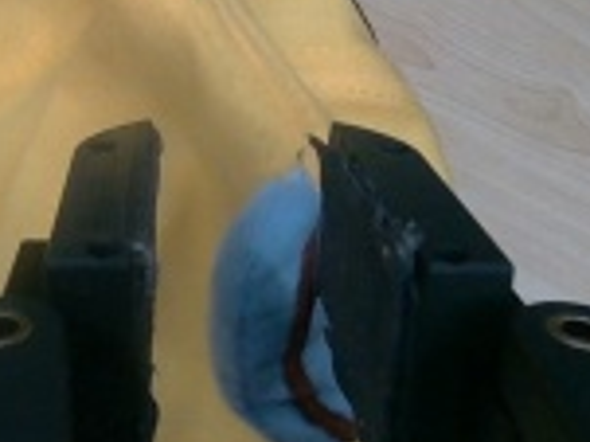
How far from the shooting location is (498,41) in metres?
0.332

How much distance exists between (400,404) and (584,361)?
0.058ft

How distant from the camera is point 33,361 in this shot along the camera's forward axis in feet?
0.212

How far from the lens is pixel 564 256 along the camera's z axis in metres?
0.304

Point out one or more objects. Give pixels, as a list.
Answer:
- hat (72, 25)

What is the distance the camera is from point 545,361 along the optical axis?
0.234 ft

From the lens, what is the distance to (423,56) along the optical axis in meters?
0.320

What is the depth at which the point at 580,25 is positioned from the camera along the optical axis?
34.7 cm

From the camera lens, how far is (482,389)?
8.2cm

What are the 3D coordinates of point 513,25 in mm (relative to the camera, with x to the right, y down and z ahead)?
(82, -75, 338)

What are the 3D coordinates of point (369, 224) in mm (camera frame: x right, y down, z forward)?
(7, 0, 88)

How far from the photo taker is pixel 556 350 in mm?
73
